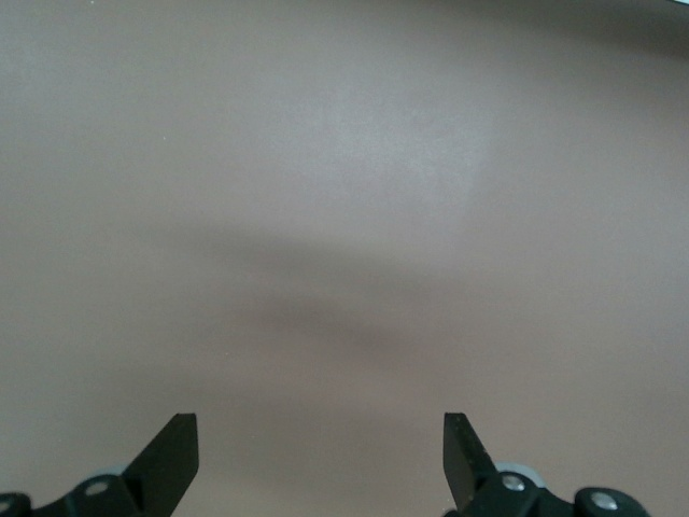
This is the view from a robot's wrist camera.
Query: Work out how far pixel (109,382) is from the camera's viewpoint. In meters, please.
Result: 0.568 meters
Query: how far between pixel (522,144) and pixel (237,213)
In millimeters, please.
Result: 363 millimeters
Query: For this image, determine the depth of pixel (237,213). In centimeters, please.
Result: 52.7 centimeters
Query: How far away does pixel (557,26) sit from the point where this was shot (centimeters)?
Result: 48.3 centimeters
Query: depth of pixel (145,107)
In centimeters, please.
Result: 50.8 centimeters
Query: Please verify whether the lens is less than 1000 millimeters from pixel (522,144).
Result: Yep
